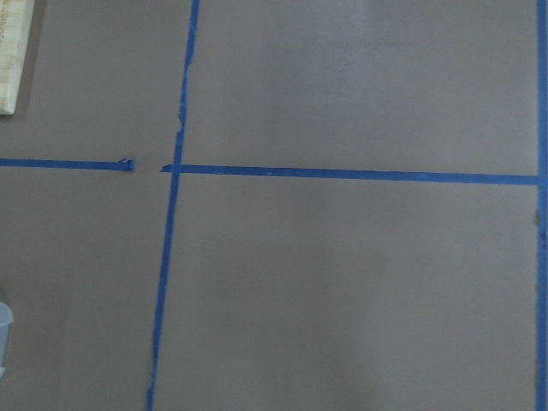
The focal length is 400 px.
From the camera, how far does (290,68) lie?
1.541 feet

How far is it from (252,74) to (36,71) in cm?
28.9

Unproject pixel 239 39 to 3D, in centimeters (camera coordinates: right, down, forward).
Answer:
(-4.4, -20.1, 48.4)

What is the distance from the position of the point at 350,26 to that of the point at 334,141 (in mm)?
140

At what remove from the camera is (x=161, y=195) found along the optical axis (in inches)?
18.55

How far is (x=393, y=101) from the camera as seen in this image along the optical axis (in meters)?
0.45

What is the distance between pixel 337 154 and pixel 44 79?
392 millimetres

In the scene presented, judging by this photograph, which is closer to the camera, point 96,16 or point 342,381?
point 342,381

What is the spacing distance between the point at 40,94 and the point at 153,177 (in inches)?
7.71

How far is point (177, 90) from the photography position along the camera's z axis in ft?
1.59

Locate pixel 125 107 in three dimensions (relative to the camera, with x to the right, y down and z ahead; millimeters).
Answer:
(-186, -121, 493)

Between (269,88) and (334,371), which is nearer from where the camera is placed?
(334,371)

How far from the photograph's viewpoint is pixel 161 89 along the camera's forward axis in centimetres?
48.9

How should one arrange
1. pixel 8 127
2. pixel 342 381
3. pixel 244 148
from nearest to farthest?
1. pixel 342 381
2. pixel 244 148
3. pixel 8 127

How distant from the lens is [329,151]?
450 mm

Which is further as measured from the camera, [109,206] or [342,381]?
[109,206]

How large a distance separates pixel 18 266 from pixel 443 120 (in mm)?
531

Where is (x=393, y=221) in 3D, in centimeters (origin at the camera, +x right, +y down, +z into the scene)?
(12.9, 1.9, 43.0)

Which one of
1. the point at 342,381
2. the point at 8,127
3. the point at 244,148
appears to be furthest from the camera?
the point at 8,127

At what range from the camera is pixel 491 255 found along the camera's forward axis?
412mm

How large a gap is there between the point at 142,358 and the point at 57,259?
15.9 cm

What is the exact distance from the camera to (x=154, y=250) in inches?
18.25

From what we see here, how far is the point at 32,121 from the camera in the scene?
508 mm
